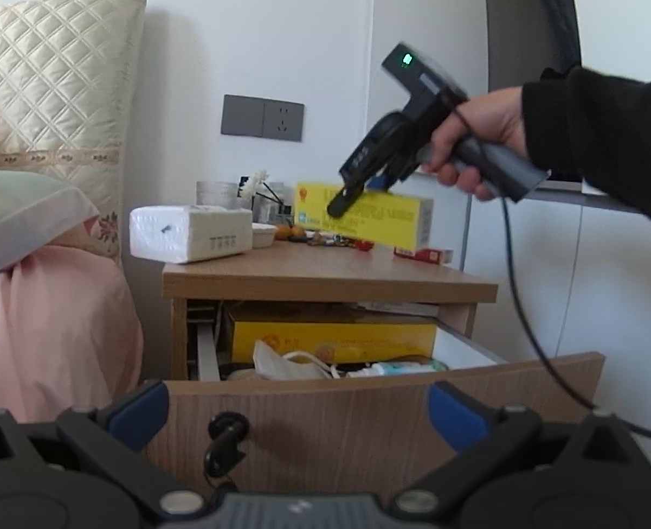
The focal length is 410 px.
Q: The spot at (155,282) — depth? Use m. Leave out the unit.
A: 0.744
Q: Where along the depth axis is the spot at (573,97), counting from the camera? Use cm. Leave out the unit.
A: 23.6
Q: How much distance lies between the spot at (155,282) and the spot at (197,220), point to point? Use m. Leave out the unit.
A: 0.411
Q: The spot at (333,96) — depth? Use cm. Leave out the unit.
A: 83.0
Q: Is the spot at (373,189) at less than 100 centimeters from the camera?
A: yes
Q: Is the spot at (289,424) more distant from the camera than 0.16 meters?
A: yes
